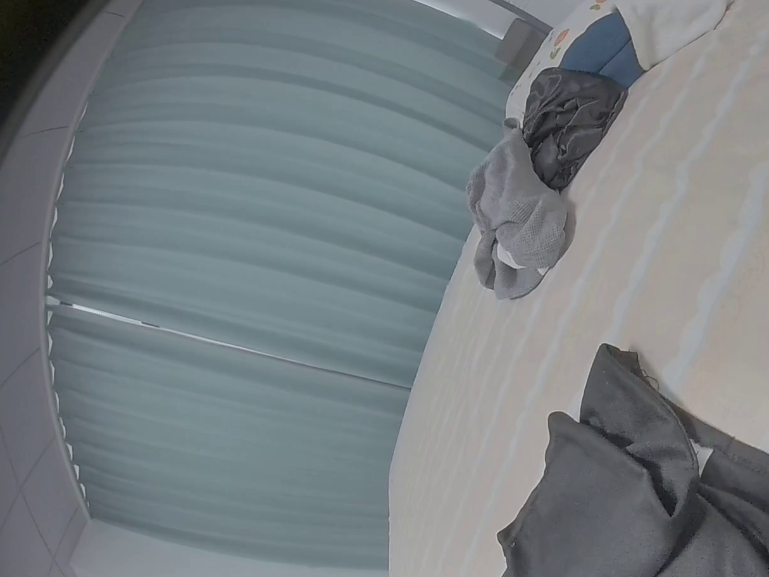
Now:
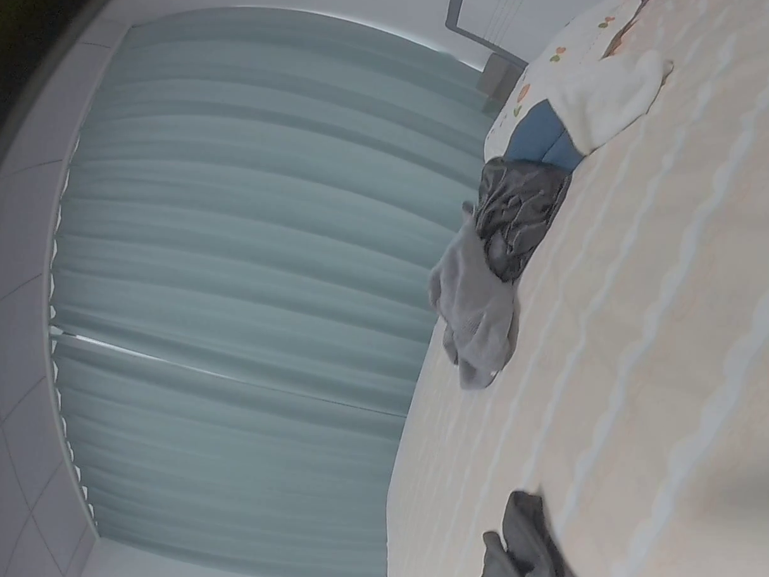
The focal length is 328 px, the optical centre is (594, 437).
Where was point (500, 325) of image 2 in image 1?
[557, 215]
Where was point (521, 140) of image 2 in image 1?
[578, 52]
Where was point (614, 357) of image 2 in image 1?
[735, 183]
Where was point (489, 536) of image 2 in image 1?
[557, 418]
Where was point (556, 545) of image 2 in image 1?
[673, 400]
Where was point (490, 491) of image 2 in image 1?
[543, 390]
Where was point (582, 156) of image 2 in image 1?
[642, 70]
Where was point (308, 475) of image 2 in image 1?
[308, 451]
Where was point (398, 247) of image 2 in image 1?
[411, 210]
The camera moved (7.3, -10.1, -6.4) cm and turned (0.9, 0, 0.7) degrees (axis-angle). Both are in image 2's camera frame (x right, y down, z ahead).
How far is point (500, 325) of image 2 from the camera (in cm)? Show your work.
Match in image 1: (557, 215)
Lens distortion: too large to triangulate
Depth by eye ~ 38.5 cm
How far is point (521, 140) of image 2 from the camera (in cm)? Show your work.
Match in image 1: (578, 52)
Lens distortion: too large to triangulate
Depth by eye ~ 34.7 cm
